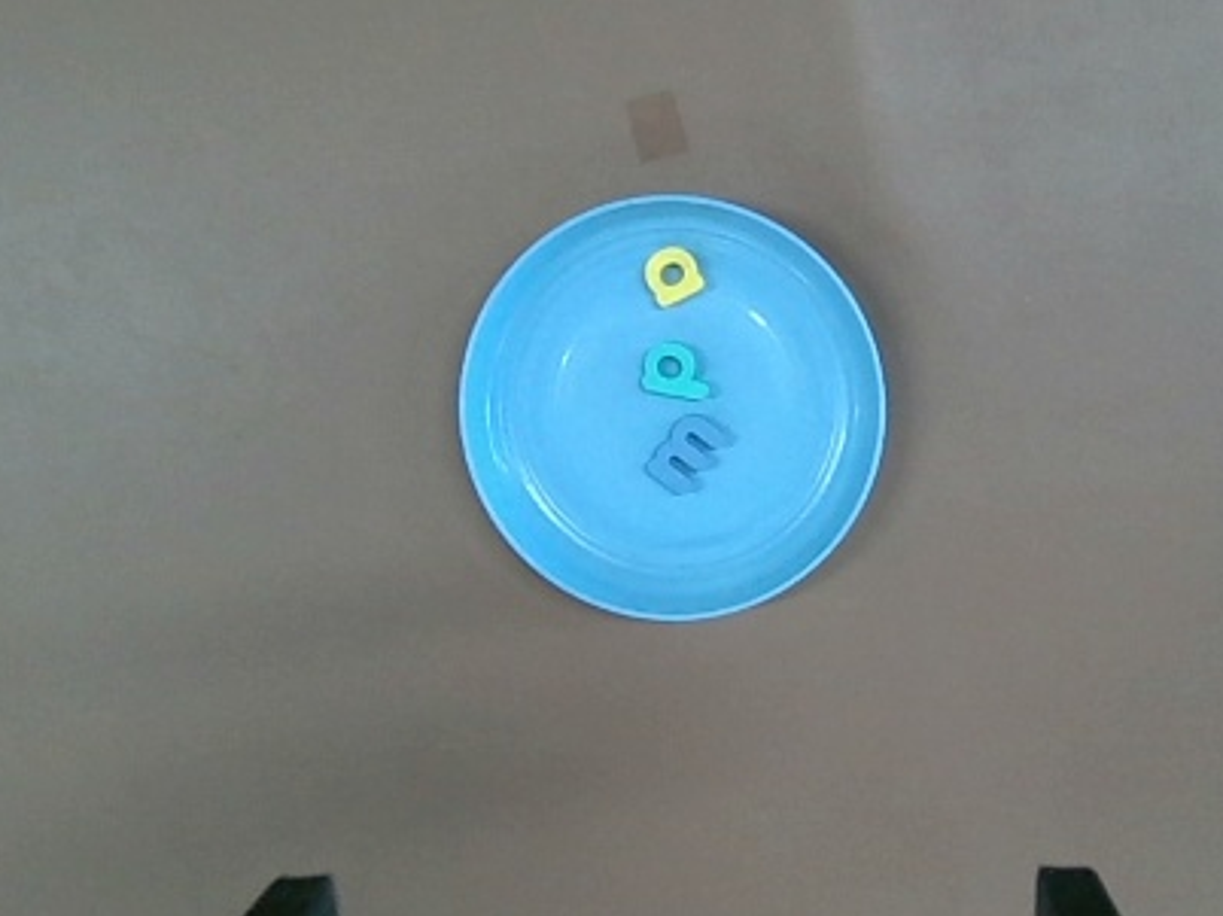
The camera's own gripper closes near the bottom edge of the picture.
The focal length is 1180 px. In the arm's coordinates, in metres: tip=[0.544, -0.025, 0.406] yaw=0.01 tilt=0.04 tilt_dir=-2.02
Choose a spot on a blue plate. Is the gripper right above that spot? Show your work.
Blue plate: at (673, 436)
Going straight down, the gripper lands at: (760, 475)
Error right in the image ≈ -0.041 m
Error up in the image ≈ 0.019 m
Image right, in the arm's axes = (cos(yaw), sin(yaw)) = (cos(0.01), sin(0.01)) = (1.000, 0.010)
Image up, in the arm's axes = (-sin(yaw), cos(yaw)) = (-0.010, 1.000)
Move = error right * image right + error up * image up = -0.041 * (1.000, 0.010) + 0.019 * (-0.010, 1.000) = (-0.041, 0.019) m
New position = tip + move = (0.544, -0.025) + (-0.041, 0.019) = (0.503, -0.006) m
Distance to move = sqrt((-0.041)^2 + 0.019^2) = 0.045 m
Lined up (within 0.02 m)? 0.045 >= 0.02, so no
